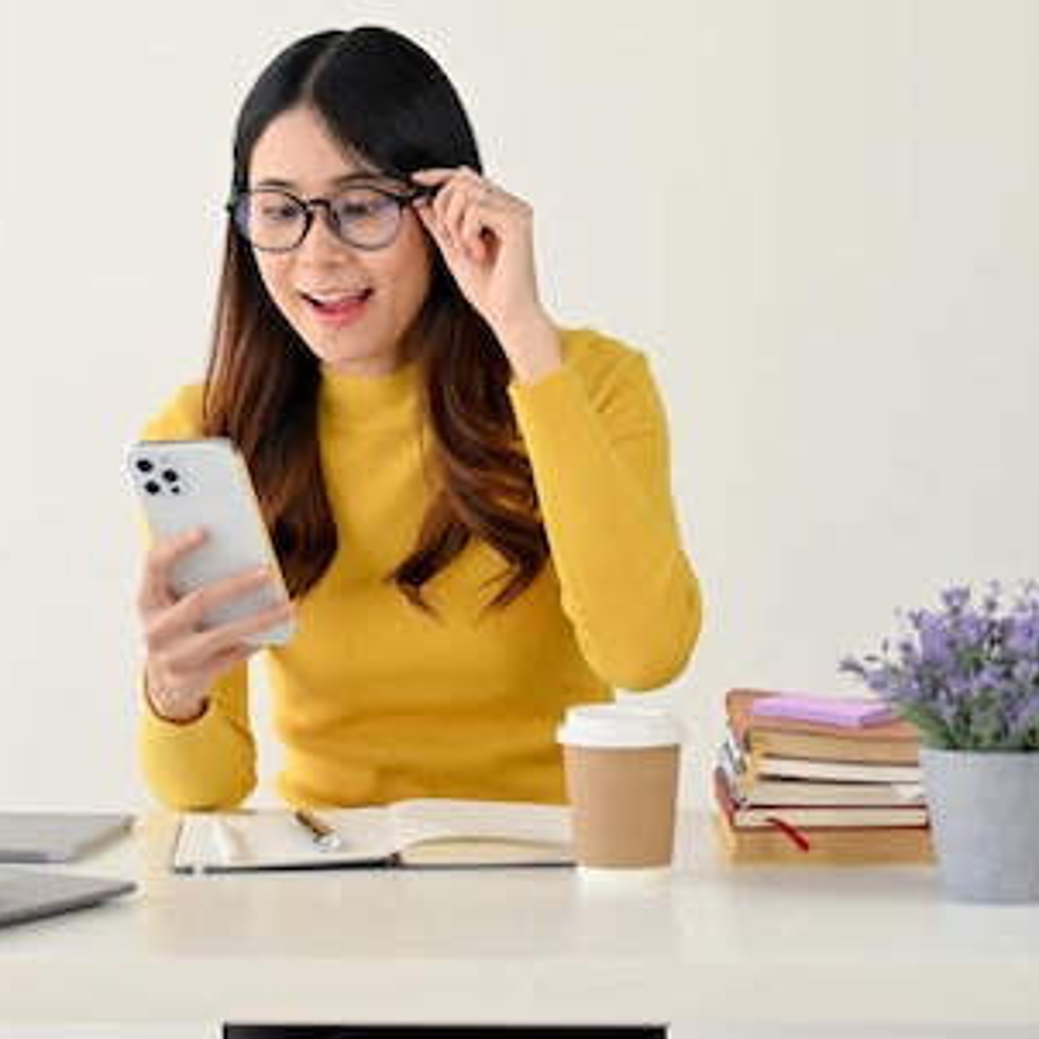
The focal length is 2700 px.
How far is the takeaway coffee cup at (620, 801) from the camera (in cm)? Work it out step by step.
Edge pixels: (608, 702), (608, 879)
True size ≈ 12.3 cm
Apparent size = 879 - 702 = 177 px
Depth = focal length · true size / apparent size = 2700 · 12.3 / 177 = 187.6 cm
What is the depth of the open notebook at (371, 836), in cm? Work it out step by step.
Edge pixels: (174, 839), (571, 831)
True size ≈ 29.6 cm
Apparent size = √((571 - 174)² + (839 - 831)²) = 397 px
Depth = focal length · true size / apparent size = 2700 · 29.6 / 397 = 201.3 cm
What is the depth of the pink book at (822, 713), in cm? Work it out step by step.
Edge pixels: (749, 705), (897, 716)
True size ≈ 11.2 cm
Apparent size = √((897 - 749)² + (716 - 705)²) = 148 px
Depth = focal length · true size / apparent size = 2700 · 11.2 / 148 = 204.3 cm
